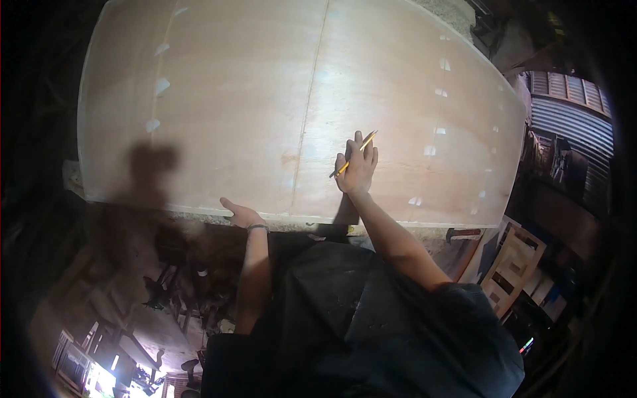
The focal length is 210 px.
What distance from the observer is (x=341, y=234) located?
0.70 m

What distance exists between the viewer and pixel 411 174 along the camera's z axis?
0.59 metres

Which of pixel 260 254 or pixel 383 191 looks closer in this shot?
pixel 260 254

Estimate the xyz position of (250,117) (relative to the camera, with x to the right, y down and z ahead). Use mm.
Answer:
(-148, -214, 450)

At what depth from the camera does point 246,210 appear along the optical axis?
0.53m

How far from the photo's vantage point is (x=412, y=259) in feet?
1.07

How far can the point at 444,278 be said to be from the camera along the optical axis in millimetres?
263

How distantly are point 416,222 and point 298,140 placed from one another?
0.51 meters

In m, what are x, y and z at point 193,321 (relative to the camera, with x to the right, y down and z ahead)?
(-1.257, 1.252, 1.645)

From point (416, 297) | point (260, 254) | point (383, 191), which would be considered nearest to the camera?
point (416, 297)

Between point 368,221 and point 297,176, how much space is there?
0.710 feet

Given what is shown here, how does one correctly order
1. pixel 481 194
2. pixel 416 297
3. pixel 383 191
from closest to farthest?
pixel 416 297, pixel 383 191, pixel 481 194

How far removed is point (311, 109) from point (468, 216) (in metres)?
0.87

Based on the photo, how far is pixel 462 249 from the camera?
184.2cm

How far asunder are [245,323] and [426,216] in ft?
2.32

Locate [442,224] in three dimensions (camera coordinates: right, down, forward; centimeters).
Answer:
(55.8, 8.4, 73.9)

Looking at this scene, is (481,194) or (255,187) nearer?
(255,187)

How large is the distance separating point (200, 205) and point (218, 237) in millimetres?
1070

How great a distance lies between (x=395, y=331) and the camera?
0.604 feet

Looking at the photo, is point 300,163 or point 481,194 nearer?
point 300,163

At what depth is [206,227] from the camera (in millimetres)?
1412

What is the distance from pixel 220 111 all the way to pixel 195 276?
1558 mm

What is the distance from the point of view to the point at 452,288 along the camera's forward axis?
0.23 meters
